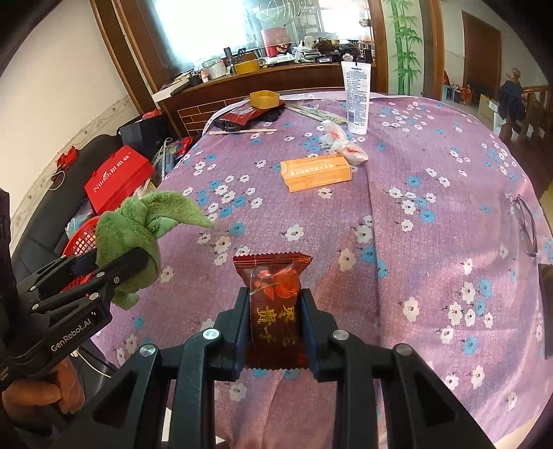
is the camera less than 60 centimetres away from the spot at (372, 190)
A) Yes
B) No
A
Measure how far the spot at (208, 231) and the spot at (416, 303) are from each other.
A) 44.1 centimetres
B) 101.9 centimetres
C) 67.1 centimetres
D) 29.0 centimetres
D
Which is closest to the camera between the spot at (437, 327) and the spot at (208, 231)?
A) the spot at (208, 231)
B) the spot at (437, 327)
B
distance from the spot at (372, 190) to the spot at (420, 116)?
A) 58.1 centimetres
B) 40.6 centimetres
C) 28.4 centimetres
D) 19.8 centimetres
B
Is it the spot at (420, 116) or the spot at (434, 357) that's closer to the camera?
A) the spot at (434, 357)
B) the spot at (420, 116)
A
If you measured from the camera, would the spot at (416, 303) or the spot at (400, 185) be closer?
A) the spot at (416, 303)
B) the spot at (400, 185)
A
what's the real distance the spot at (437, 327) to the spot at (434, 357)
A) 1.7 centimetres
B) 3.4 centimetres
B
